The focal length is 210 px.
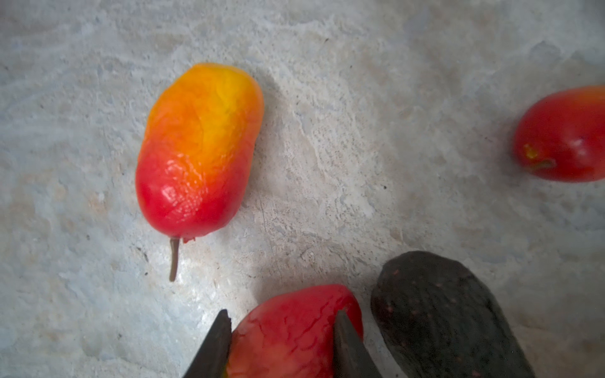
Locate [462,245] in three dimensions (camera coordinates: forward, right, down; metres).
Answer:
(0.127, 0.100, 0.027)

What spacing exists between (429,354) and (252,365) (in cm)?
6.9

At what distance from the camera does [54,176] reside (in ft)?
0.410

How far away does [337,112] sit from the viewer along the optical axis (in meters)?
0.128

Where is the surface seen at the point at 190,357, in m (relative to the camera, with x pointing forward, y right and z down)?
(0.123, -0.060, 0.087)

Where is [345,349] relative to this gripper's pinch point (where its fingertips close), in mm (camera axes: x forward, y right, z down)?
(-23, 18, -2)

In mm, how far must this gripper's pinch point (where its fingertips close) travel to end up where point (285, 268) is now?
33

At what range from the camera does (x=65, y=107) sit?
0.127 meters

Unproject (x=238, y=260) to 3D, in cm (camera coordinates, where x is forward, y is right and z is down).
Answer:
(12.5, -3.3, 3.5)

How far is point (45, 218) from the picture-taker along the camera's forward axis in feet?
0.407

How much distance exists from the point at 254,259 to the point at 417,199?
0.102 metres

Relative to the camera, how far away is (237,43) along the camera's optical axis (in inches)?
5.09

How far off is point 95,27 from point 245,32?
9.0 centimetres

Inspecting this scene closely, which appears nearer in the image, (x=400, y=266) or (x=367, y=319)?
(x=400, y=266)

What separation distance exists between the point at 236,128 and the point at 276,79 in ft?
0.183

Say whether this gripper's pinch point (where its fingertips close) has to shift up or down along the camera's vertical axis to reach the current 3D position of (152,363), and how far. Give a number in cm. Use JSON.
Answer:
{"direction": "down", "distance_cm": 4.0}

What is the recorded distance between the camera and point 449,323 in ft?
0.268

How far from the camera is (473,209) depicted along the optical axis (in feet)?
0.419

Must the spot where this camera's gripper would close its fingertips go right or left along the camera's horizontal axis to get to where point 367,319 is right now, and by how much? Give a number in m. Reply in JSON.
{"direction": "right", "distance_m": 0.044}

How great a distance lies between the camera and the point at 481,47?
0.131m

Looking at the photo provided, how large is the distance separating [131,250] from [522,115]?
0.246m

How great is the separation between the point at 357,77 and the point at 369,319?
135 mm

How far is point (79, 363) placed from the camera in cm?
12.2

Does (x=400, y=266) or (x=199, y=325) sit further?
(x=199, y=325)
